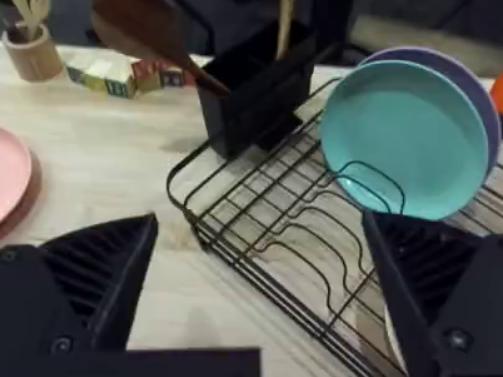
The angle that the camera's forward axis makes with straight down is 34°.
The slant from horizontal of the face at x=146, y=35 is 82°.
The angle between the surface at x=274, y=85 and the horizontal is 80°.
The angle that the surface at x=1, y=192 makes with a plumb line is 90°.
